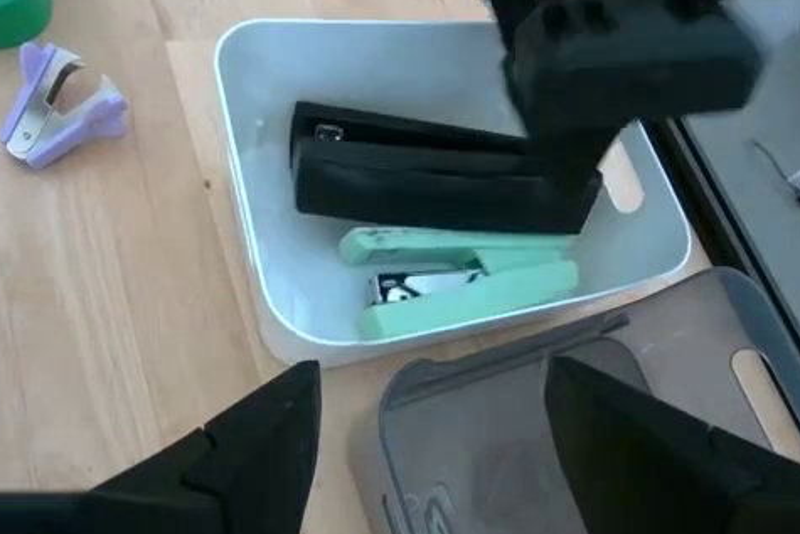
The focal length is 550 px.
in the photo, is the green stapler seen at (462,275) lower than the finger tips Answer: No
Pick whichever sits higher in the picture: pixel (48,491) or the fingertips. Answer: The fingertips
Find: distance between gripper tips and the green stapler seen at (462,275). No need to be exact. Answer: 16 cm
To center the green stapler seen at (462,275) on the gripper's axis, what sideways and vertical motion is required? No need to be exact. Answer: 3 cm right / 3 cm down
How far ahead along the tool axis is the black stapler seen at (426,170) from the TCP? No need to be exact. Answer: 16 cm
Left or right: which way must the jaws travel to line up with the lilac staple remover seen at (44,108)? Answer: Left
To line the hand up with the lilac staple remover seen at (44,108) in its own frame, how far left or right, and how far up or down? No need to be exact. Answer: 16 cm left / 4 cm up
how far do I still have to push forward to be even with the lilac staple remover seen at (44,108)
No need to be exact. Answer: 17 cm
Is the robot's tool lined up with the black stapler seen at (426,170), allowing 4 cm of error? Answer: Yes
